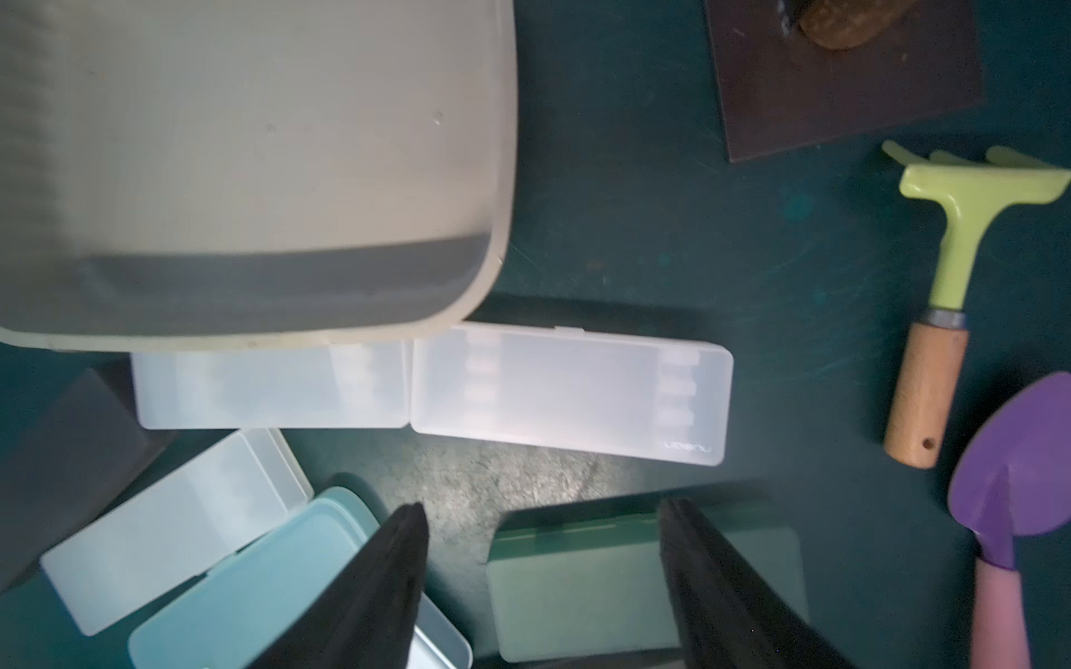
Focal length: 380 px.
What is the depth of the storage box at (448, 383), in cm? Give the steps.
Actual span ~ 39.6 cm
Opposite edges: (133, 362), (728, 402)
Apparent span = sqrt((728 - 133)**2 + (402 - 362)**2) = 596 px
Distance from the camera = focal length * actual span / apparent span = 380 * 39.6 / 596 = 25.2 cm
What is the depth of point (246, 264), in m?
0.265
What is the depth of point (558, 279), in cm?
25.2
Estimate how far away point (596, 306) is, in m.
0.251
